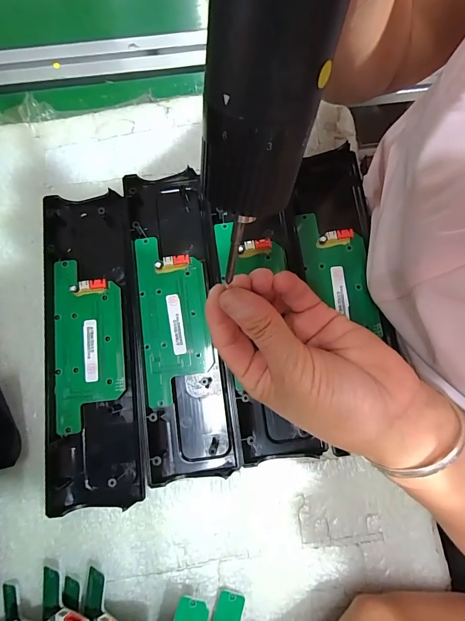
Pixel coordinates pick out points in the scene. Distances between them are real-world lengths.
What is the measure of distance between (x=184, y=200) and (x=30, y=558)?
30.9 cm

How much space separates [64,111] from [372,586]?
481 mm

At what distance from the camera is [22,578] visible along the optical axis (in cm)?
24.8

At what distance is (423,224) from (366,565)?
9.73 inches

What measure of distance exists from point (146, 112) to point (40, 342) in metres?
0.231

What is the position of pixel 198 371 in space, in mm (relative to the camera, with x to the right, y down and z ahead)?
(-27, 48, 266)

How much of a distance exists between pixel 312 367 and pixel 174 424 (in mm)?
148

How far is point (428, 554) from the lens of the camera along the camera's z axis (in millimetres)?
250

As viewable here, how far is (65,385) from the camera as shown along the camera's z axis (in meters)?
0.264

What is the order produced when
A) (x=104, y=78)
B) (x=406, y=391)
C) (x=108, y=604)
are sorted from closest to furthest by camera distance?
1. (x=406, y=391)
2. (x=108, y=604)
3. (x=104, y=78)

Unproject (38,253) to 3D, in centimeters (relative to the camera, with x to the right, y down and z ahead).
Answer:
(-16.9, -4.9, 29.2)

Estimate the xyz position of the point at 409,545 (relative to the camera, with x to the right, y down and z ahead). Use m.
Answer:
(0.133, 0.176, 0.251)

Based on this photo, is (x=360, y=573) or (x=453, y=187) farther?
(x=360, y=573)

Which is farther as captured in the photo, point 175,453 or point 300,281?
point 175,453

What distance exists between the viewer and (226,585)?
24.9cm

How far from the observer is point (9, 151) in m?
0.311

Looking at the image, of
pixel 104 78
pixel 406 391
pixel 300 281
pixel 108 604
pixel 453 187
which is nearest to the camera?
pixel 453 187

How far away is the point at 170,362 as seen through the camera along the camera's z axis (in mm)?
267

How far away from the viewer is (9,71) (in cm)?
33.2

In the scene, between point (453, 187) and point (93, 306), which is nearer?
point (453, 187)

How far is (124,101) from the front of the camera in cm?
33.0

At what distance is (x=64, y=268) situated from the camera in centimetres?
28.1

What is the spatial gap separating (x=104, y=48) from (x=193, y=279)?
26.3 cm
